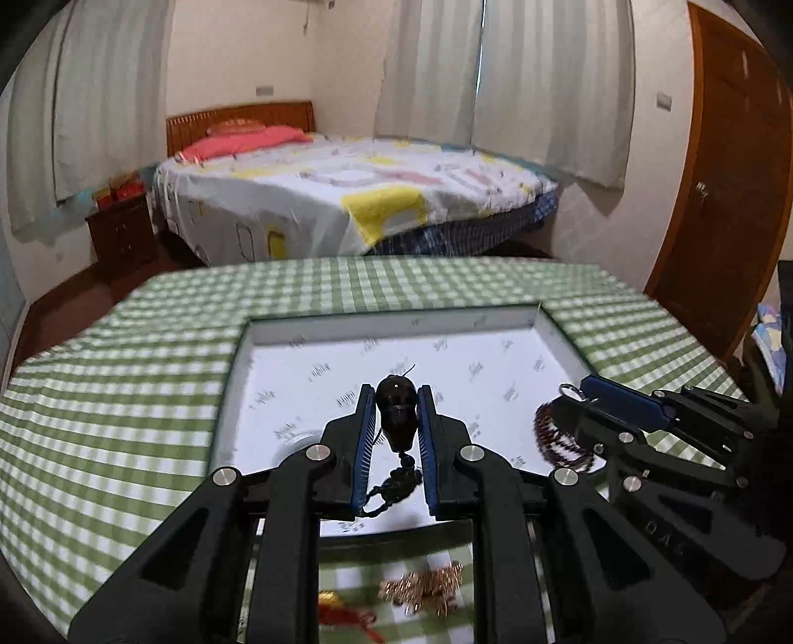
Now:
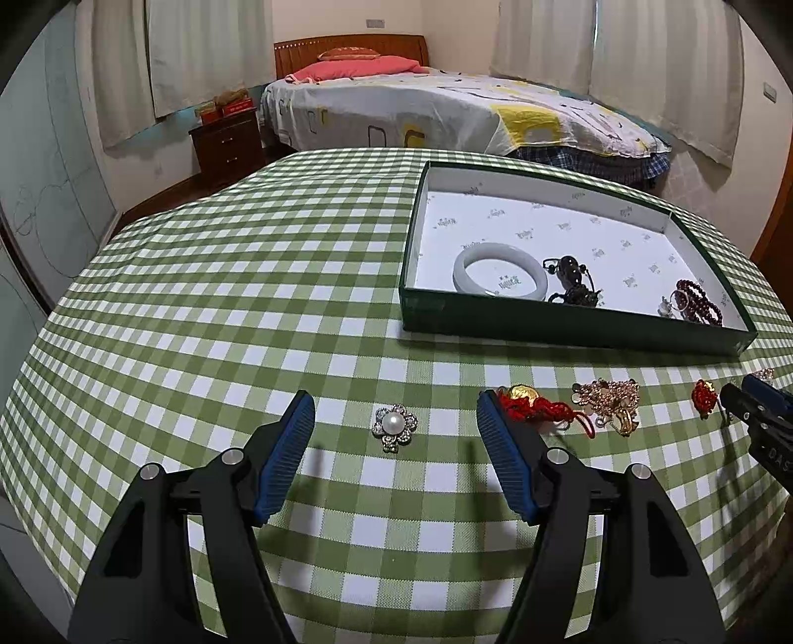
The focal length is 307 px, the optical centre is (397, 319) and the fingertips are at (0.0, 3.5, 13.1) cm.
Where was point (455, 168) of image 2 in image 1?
[276, 322]
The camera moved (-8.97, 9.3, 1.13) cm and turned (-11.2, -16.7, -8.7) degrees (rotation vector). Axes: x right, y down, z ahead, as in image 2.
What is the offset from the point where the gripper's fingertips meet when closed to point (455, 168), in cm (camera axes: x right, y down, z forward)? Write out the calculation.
Same point in image 1: (276, 322)
Lens distortion: too large to triangulate
Depth by eye ≈ 29.4 cm
Right of the camera ≈ 6.2 cm
Down from the camera ≈ -16.1 cm
Offset = (right, down, depth) - fingertips = (6.2, -16.1, 29.4) - (0.0, 3.5, 13.1) = (6.2, -19.6, 16.3) cm
Between the fingers? no
